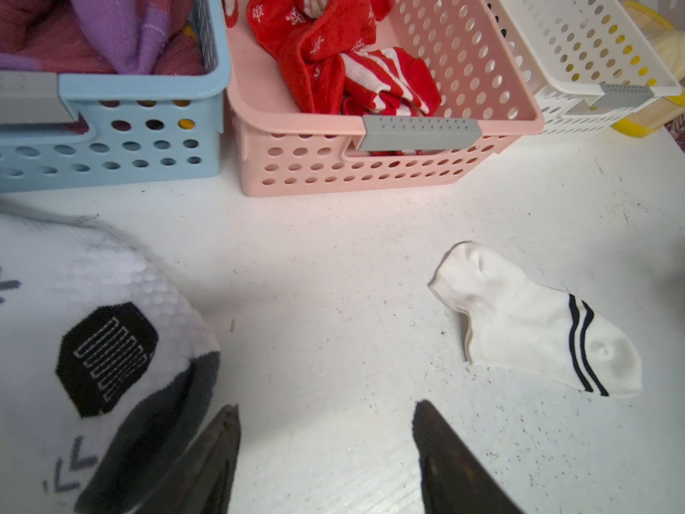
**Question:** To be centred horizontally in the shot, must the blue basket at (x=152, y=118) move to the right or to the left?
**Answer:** Right

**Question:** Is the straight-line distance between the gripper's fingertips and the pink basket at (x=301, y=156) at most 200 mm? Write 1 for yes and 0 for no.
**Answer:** 1

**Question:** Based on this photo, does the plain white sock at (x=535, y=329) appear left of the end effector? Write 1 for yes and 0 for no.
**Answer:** 0

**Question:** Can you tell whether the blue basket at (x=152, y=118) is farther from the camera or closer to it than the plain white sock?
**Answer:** Closer

